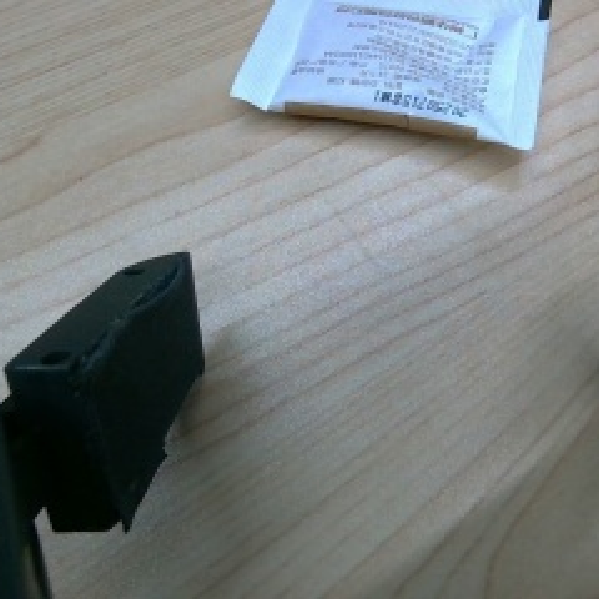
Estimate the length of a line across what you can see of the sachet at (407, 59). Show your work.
Actual size ≈ 7.0 cm
Opposite edges: (254, 40), (542, 76)
Apparent size = √((542 - 254)² + (76 - 40)²) = 290 px
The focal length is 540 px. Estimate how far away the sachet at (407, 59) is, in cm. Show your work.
Depth = focal length × actual size / apparent size = 540 × 7.0 / 290 = 13.0 cm
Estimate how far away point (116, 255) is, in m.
0.112
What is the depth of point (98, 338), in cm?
6.6
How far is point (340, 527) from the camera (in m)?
0.092
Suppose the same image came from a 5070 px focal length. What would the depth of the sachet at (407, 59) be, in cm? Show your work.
Depth = focal length × actual size / apparent size = 5070 × 7.0 / 290 = 122.4 cm
